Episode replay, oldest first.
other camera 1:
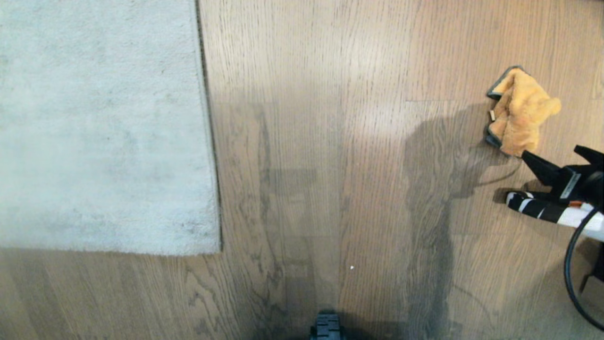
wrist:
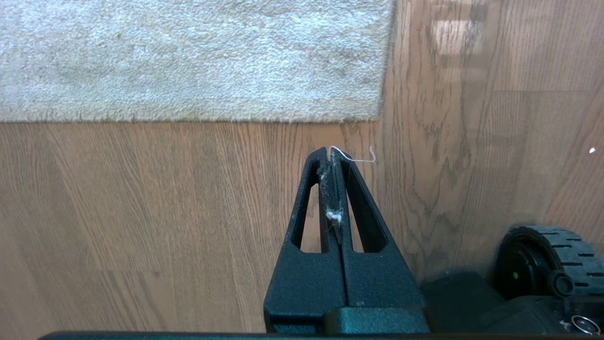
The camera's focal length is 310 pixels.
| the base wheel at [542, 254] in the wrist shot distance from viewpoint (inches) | 16.3 |
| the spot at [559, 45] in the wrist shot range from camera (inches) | 15.1 |
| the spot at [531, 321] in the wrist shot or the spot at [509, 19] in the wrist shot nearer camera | spot at [531, 321] in the wrist shot |
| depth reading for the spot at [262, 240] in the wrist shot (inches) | 20.5 |
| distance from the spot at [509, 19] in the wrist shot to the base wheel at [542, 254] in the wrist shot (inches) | 12.3 |
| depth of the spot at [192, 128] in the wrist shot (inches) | 17.5 |
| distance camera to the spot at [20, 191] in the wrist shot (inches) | 19.9 |
